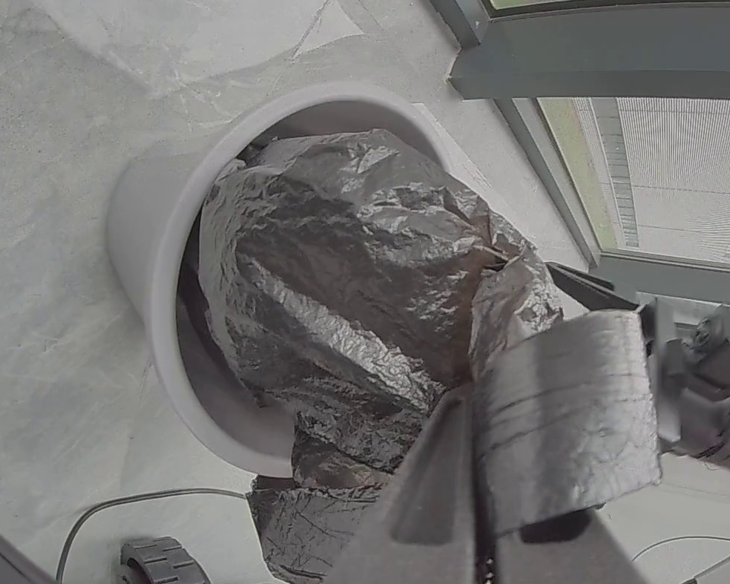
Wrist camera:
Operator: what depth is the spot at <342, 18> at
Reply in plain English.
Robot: Maybe 0.424 m.
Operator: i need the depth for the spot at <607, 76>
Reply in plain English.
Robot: Approximately 0.358 m.
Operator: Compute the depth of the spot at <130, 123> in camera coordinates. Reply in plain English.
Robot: Depth: 0.315 m.
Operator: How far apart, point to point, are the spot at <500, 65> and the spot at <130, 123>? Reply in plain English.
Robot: 0.464 m
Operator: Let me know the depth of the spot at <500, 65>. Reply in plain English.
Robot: 0.457 m or so.
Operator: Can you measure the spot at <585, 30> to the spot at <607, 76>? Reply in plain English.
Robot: 0.085 m or so.
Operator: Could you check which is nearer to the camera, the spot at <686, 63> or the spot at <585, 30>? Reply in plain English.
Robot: That's the spot at <686, 63>.
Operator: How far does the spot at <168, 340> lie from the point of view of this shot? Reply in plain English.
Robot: 0.163 m or so.
